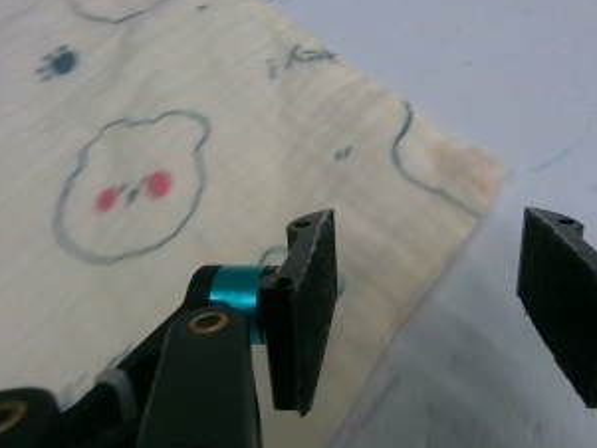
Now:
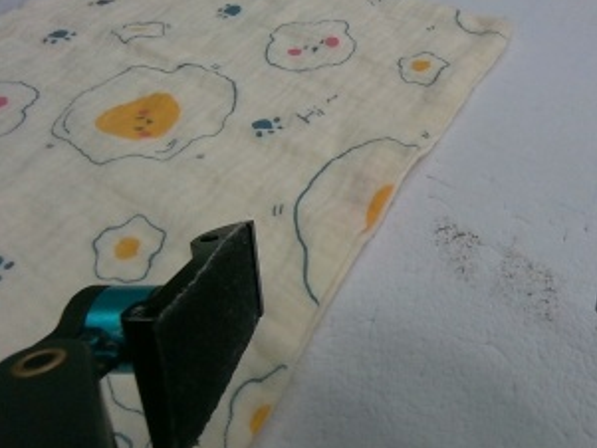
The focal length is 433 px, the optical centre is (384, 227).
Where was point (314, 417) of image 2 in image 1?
out of view
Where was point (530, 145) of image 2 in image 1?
out of view
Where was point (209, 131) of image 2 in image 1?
[120, 247]
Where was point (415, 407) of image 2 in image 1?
out of view
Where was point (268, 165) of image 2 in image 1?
hidden
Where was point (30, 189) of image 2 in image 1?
out of view
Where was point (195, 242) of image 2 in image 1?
on the gripper
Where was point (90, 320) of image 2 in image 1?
on the gripper
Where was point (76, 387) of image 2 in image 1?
on the gripper
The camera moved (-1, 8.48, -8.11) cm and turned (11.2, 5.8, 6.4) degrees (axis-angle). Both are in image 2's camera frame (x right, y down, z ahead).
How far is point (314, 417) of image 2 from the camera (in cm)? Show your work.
In image 1: out of view, so can't triangulate
Estimated depth ≈ 12.3 cm
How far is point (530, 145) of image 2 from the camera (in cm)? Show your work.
In image 1: out of view, so can't triangulate
Estimated depth ≈ 19.5 cm
